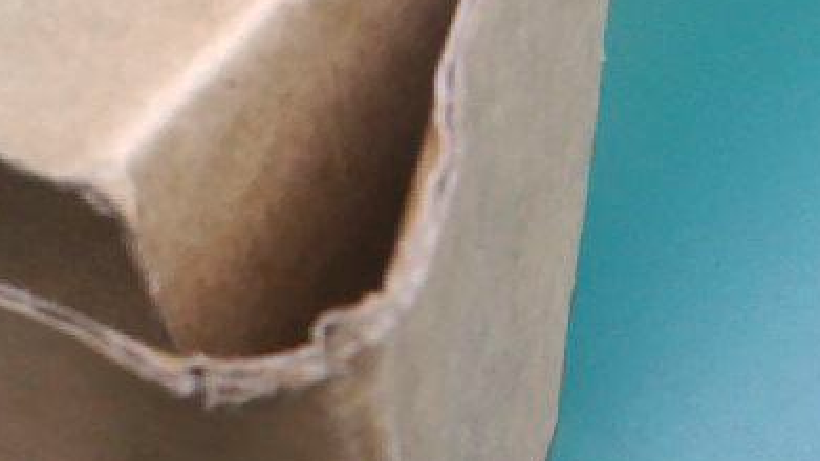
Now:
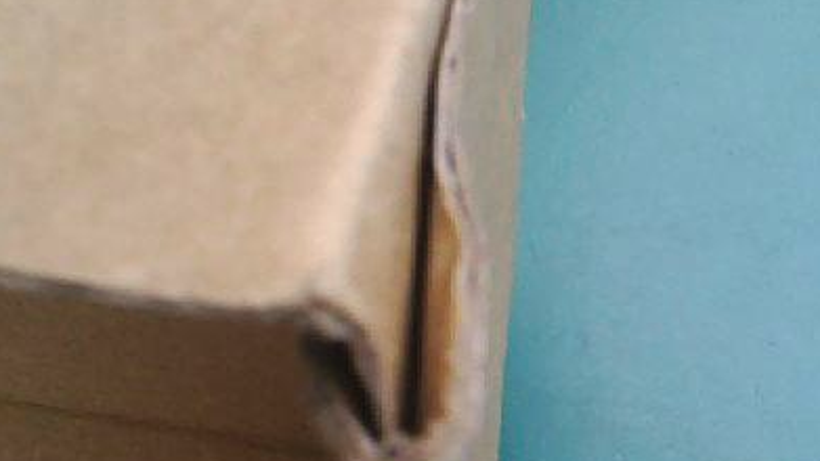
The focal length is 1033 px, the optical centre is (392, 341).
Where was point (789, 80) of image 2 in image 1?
out of view
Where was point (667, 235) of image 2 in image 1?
out of view
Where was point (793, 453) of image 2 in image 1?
out of view
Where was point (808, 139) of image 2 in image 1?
out of view
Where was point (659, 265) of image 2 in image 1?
out of view
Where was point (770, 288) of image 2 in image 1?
out of view
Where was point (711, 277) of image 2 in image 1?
out of view
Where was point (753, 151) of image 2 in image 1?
out of view
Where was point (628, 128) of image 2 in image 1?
out of view
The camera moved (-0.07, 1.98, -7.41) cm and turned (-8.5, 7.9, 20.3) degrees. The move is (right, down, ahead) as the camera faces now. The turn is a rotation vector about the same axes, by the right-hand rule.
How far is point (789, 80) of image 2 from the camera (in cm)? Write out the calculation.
Match in image 1: out of view, so can't triangulate
Estimated depth ≈ 33.4 cm
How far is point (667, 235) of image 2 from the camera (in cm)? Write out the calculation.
Match in image 1: out of view, so can't triangulate
Estimated depth ≈ 33.4 cm
